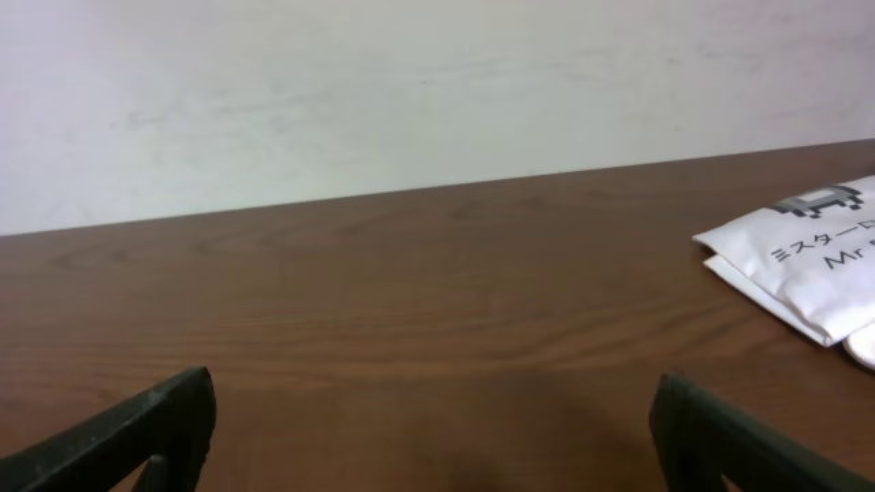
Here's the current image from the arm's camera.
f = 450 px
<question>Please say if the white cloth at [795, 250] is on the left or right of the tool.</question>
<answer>Right</answer>
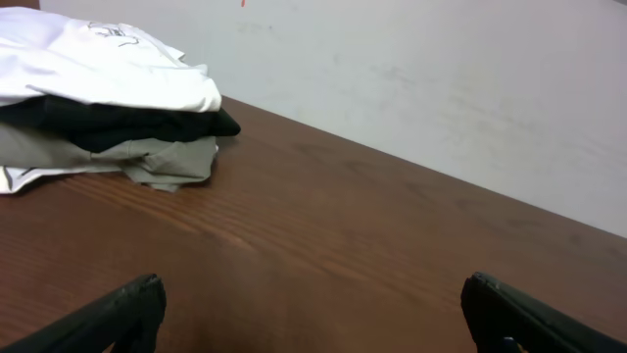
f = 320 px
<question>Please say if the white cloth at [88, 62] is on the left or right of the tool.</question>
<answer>Left</answer>
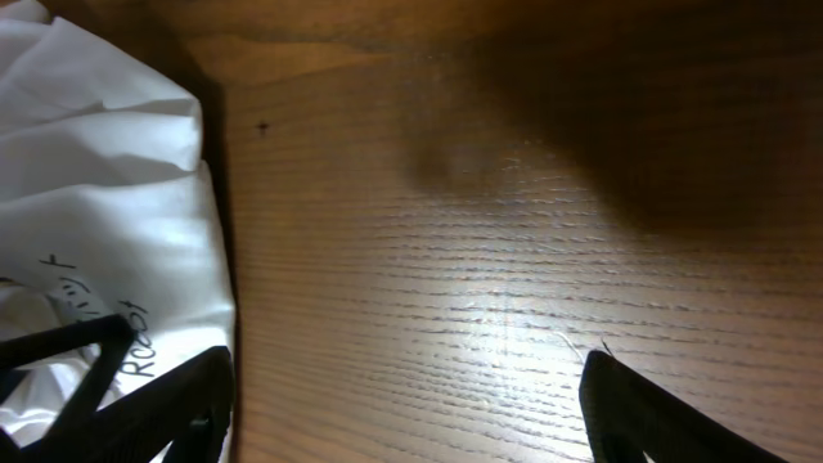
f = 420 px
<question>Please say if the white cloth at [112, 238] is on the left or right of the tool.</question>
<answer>Left</answer>
